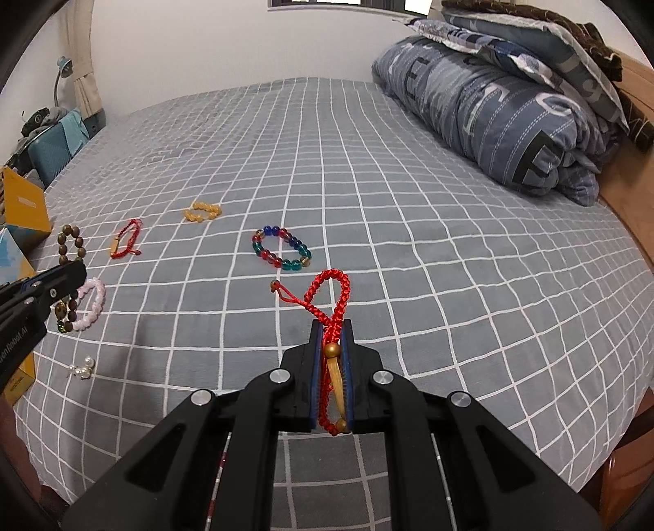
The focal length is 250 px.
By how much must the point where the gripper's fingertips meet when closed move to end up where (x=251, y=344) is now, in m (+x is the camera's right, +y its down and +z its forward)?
(-0.069, 0.027, 0.063)

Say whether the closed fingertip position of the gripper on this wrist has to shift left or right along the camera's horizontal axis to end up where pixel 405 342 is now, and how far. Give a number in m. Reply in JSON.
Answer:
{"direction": "right", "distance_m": 0.059}

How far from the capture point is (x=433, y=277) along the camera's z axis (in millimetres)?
245

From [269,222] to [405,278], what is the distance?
172 millimetres

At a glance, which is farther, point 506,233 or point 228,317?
point 506,233

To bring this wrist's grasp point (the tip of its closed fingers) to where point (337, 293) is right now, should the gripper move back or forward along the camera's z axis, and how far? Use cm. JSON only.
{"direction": "forward", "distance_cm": 10.0}

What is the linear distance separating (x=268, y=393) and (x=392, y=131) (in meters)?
0.69

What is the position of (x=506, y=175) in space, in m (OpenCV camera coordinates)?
(0.349, -0.185, 0.398)

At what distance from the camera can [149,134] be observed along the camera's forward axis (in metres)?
0.64

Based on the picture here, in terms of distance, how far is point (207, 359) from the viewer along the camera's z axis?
17.9cm

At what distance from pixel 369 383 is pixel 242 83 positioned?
4.010 feet

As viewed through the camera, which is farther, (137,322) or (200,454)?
(137,322)

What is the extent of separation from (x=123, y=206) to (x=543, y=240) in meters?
0.72

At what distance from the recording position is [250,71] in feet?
2.66

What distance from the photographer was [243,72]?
0.81 m

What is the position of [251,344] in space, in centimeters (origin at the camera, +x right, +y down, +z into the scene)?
(-6.7, 6.3, 19.2)

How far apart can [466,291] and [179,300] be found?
288mm

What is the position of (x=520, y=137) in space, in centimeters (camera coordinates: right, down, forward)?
(33.0, -23.0, 31.1)

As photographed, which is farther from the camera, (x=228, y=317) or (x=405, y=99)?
(x=405, y=99)

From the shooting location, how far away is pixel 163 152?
51.8cm

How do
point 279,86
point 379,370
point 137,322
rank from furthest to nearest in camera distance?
point 279,86
point 137,322
point 379,370

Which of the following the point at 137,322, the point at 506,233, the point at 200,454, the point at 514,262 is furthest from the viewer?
the point at 506,233

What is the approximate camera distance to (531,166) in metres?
0.32

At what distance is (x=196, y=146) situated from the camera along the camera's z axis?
52.5 cm

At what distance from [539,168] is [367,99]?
67.5cm

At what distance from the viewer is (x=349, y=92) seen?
79.1cm

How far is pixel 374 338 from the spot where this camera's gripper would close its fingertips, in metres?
0.08
